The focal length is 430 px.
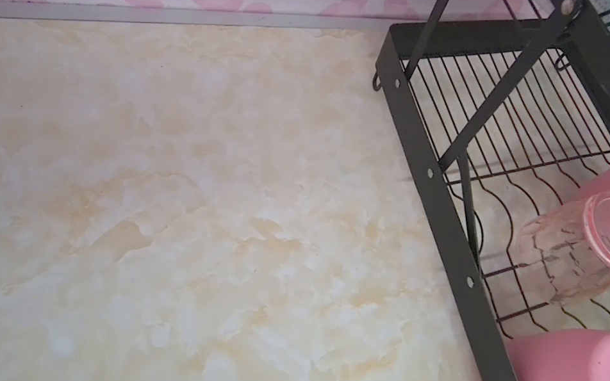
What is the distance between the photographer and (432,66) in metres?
0.49

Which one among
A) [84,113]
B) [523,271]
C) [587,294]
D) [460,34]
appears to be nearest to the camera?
[587,294]

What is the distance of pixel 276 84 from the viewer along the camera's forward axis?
1.513ft

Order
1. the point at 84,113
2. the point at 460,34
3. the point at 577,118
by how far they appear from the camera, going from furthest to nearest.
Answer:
the point at 577,118 > the point at 460,34 > the point at 84,113

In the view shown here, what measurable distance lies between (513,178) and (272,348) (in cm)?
29.1

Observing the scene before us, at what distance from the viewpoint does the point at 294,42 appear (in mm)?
488

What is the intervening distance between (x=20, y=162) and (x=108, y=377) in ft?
0.60

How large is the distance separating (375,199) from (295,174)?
81 mm

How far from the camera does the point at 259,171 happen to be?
1.373 feet

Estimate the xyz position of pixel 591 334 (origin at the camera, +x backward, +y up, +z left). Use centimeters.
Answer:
(-26.9, -9.2, -19.5)

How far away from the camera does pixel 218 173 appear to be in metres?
0.41

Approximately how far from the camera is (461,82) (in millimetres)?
487

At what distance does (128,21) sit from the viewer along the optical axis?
1.539 feet

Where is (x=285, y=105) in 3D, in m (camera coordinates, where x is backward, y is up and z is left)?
(-0.453, 0.083, 0.017)

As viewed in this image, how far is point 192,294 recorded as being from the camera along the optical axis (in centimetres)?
36.8

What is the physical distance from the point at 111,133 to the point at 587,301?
0.47 metres

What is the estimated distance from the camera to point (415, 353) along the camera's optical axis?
367 millimetres

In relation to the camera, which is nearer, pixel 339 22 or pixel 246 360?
pixel 246 360

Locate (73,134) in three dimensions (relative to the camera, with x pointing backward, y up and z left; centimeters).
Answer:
(-41.1, 4.8, 19.8)

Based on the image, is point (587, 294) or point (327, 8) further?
point (327, 8)

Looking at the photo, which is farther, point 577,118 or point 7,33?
point 577,118

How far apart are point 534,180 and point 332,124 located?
227 mm

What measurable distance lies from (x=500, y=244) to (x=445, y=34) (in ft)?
0.73
